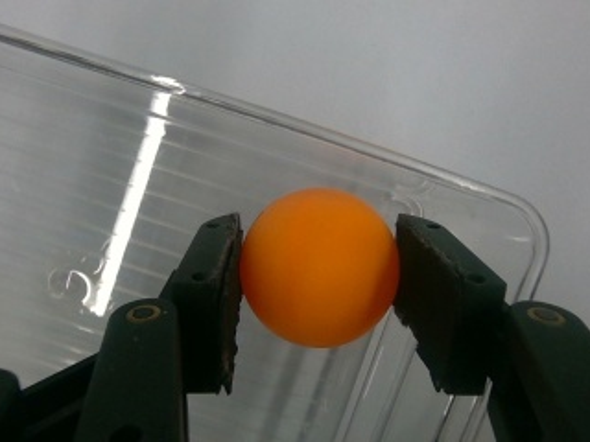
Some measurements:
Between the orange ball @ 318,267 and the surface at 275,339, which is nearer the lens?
The orange ball @ 318,267.
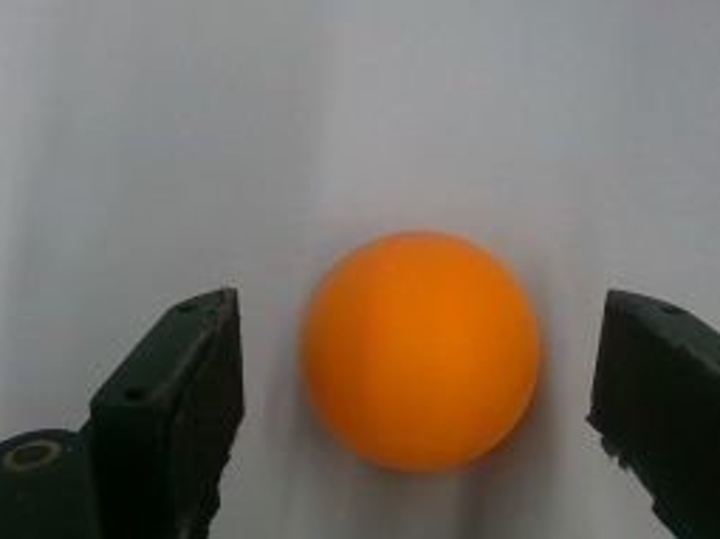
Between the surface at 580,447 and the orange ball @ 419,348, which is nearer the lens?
The orange ball @ 419,348.
